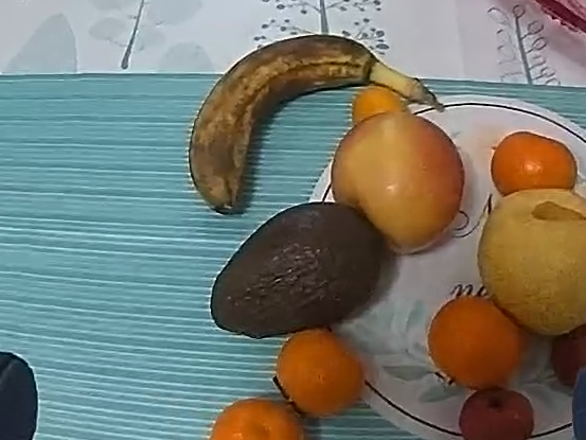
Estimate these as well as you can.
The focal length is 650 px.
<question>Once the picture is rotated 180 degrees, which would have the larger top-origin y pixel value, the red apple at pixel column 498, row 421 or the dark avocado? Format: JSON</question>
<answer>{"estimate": "the dark avocado"}</answer>
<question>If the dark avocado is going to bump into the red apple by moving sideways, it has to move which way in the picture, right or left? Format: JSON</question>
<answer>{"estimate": "right"}</answer>
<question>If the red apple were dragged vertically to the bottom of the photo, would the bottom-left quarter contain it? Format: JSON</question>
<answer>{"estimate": "no"}</answer>
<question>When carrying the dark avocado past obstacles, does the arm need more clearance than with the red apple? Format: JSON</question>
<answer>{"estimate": "yes"}</answer>
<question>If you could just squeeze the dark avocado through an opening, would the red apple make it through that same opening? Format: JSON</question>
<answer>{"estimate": "yes"}</answer>
